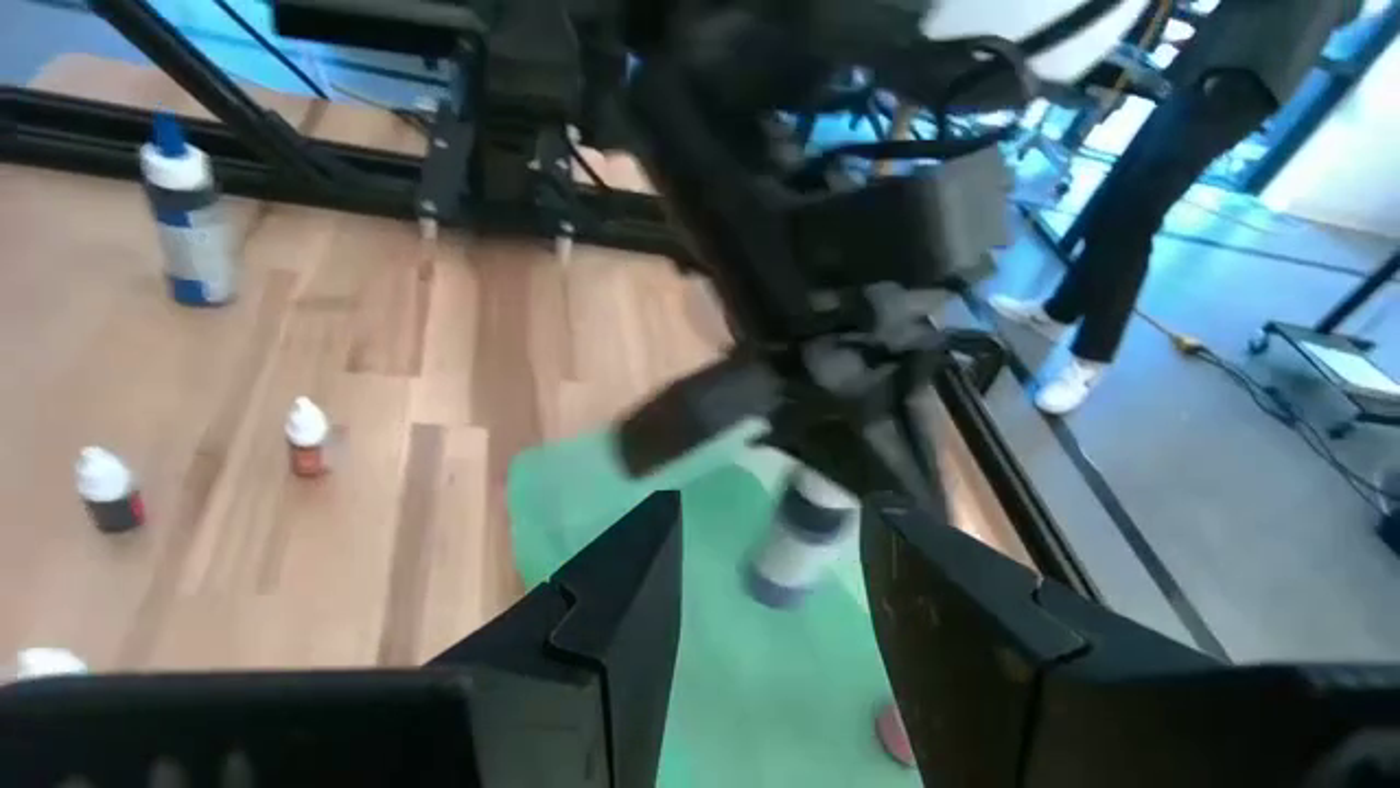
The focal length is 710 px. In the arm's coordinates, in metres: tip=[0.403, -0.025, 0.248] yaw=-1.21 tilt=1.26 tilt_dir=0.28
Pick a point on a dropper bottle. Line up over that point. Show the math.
Dropper bottle: at (801, 541)
Spot straight below the gripper: below the picture
Error right in the picture ≈ 0.077 m
Error up in the picture ≈ 0.150 m
Picture right, in the arm's axes = (cos(yaw), sin(yaw)) = (cos(-1.21), sin(-1.21)) = (0.353, -0.936)
Picture up, in the arm's axes = (-sin(yaw), cos(yaw)) = (0.936, 0.353)
Move = error right × picture right + error up × picture up = 0.077 × (0.353, -0.936) + 0.150 × (0.936, 0.353) = (0.168, -0.019) m
Target = tip + move = (0.403, -0.025) + (0.168, -0.019) = (0.571, -0.044) m
Distance to move = √(0.168² + (-0.019)²) = 0.169 m
Already lined up (within 0.02 m)? 0.169 ≥ 0.02, so no
